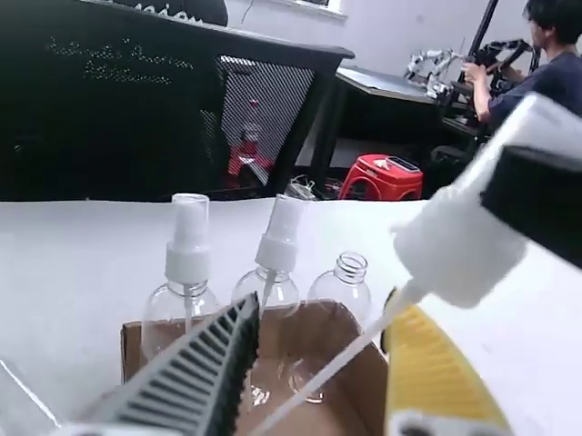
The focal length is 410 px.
Please estimate how far the surface at column 312, row 107 lies from the surface at column 137, row 92. Measure in centimetres. Roughly is fine. Spell it out. Answer: Thirty centimetres.
how far is it the surface at column 364, row 59 to the surface at column 73, row 256
Measure in centimetres. Roughly is fine. Spell it out. Answer: Two hundred forty-seven centimetres.
Please report the distance between the lens and the surface at column 364, row 59. Measure in centimetres. Roughly is fine. Spell it out. Answer: Two hundred fifty-nine centimetres.
What's the camera depth reading for the surface at column 137, row 313? Measure in centimetres. Roughly is fine. Spell it out. Answer: Forty-one centimetres.
